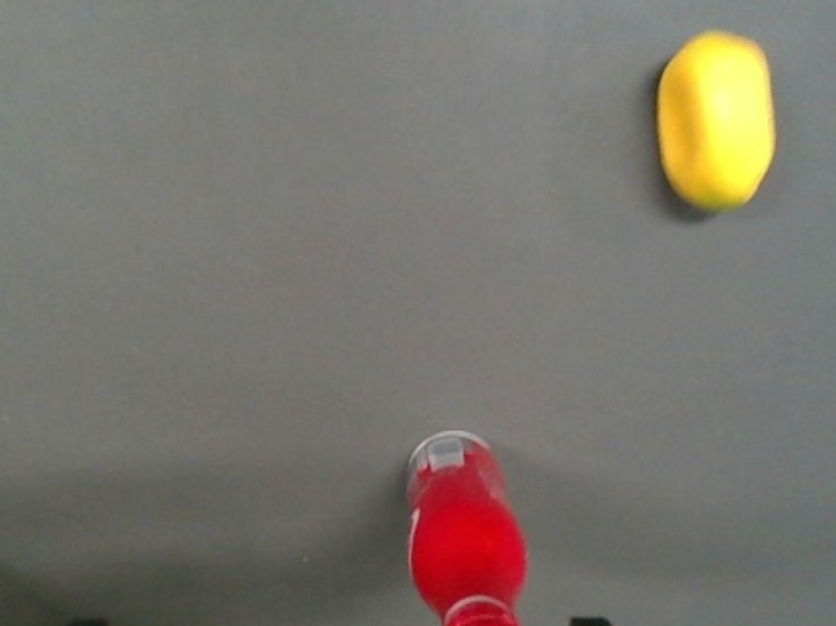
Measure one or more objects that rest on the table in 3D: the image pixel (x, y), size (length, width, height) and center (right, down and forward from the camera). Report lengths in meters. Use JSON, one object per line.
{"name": "yellow mango", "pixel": [716, 127], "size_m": [0.080, 0.045, 0.045], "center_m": [0.141, -0.091, 0.391]}

